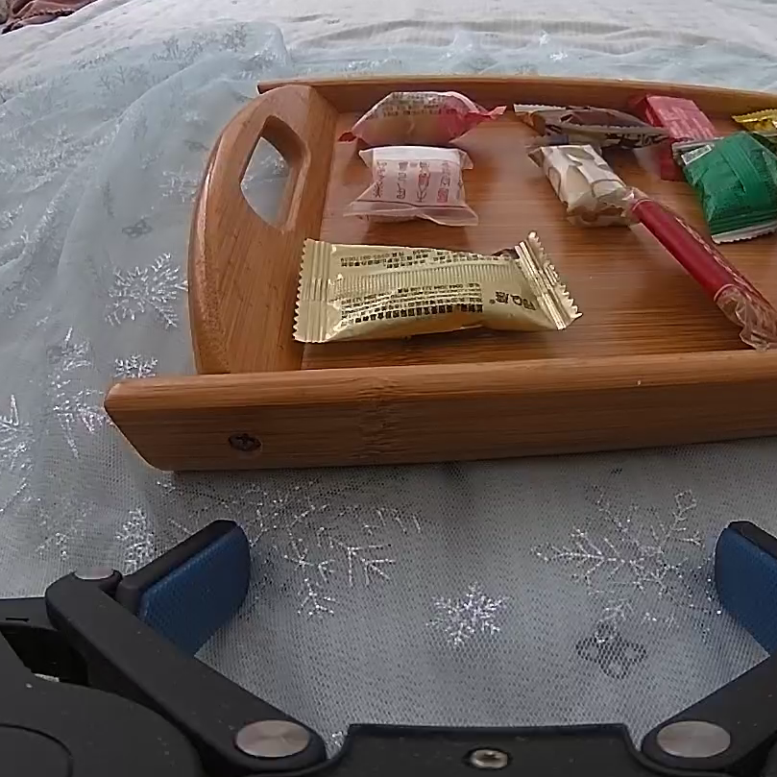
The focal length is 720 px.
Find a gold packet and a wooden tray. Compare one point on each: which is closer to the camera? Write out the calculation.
Gold packet: at (355, 291), depth ~ 20.0 cm
Wooden tray: at (654, 365), depth ~ 16.5 cm
Comparison: 16.5 < 20.0
Closer to the camera: wooden tray
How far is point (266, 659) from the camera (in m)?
0.126
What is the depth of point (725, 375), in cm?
16.5
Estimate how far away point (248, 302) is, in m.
0.184
